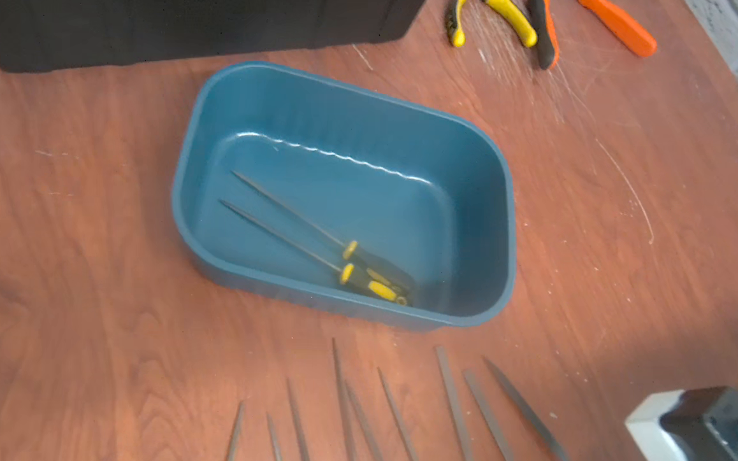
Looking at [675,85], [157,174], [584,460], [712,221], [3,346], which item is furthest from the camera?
[675,85]

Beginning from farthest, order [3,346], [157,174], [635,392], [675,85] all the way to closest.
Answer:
[675,85], [635,392], [157,174], [3,346]

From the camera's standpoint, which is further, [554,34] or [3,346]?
[554,34]

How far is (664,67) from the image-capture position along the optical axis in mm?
621

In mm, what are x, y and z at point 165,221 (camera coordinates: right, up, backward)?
(-162, 7, -317)

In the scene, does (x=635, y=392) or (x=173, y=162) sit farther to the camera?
(x=635, y=392)

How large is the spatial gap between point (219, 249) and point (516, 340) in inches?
10.14

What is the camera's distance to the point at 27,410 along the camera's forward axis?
0.761 ft

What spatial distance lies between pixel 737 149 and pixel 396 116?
0.453 m

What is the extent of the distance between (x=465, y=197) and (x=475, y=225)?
2.7 centimetres

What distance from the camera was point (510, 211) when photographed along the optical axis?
35.0 cm

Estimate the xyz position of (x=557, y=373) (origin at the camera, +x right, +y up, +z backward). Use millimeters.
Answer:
(152, -114, -389)

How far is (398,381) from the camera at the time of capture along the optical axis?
335 mm

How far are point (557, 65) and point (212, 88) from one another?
413 mm

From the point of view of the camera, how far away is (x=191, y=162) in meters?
0.289

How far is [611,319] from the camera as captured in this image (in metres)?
0.433

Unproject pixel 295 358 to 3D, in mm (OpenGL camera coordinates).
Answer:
(-57, -91, -312)

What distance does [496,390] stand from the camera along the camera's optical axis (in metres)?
0.363

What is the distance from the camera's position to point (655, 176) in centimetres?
53.5

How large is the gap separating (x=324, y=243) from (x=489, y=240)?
0.128 metres

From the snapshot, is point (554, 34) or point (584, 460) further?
point (554, 34)

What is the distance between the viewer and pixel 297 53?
43.2 cm

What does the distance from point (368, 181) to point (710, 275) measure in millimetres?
358
